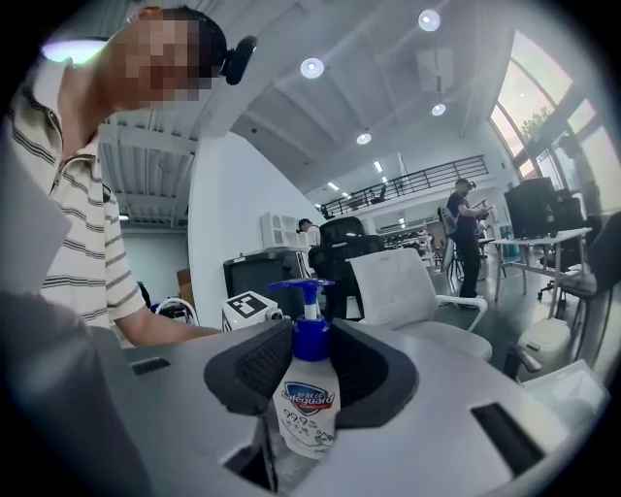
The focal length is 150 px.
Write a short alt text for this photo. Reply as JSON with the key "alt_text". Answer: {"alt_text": "Fisheye view of a gripper holding a Safeguard pump bottle in a bright workspace, with a person in a striped shirt on the left"}
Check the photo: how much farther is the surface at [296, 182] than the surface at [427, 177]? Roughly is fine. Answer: By about 2.2 meters.
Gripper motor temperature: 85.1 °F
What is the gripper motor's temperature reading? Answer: The gripper motor's temperature reads 85.1 °F.
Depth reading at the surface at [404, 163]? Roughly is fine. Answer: 4.5 meters from the camera.
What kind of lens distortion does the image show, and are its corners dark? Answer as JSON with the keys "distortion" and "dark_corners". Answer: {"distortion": "fisheye", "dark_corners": true}
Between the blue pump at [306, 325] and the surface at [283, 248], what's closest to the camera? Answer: The blue pump at [306, 325] is the nearer one.
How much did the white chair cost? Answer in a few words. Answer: Can't tell from the photo.
